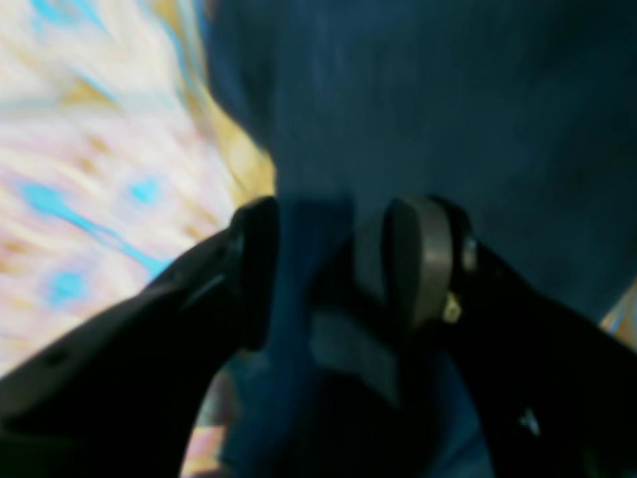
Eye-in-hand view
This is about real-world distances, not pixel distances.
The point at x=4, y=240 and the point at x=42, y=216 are 0.014m apart.
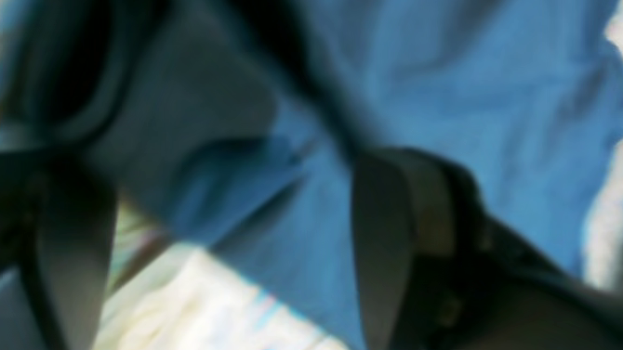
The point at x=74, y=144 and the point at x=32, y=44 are 0.021m apart.
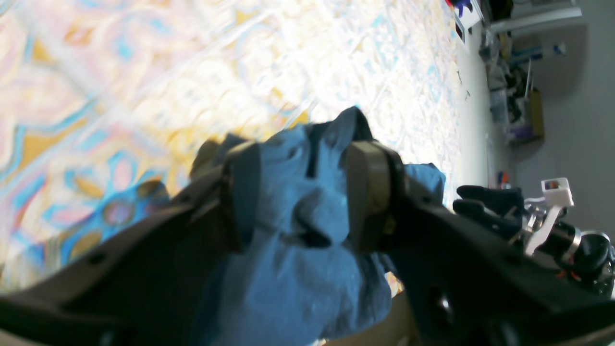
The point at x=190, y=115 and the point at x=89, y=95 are 0.058m apart.
